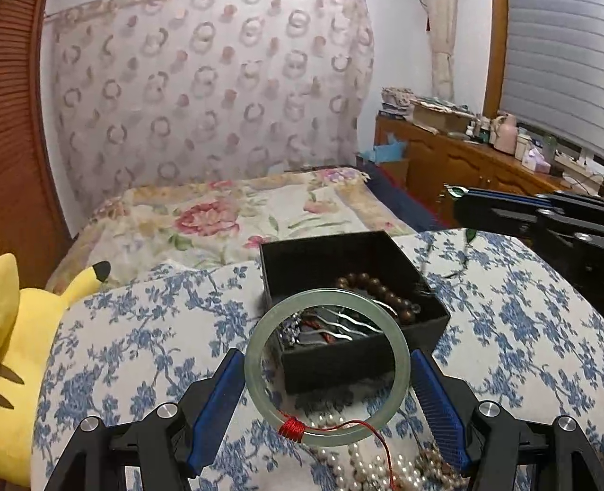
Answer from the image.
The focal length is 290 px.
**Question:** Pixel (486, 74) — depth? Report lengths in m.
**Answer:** 1.458

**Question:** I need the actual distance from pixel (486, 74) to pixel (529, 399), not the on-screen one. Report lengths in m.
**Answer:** 2.135

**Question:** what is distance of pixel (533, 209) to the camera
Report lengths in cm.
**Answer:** 10.6

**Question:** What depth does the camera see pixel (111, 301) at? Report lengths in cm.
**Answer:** 28.2

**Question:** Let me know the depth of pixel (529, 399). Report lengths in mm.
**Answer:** 171

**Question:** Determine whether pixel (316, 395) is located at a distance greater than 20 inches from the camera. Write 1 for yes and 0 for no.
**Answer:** 0

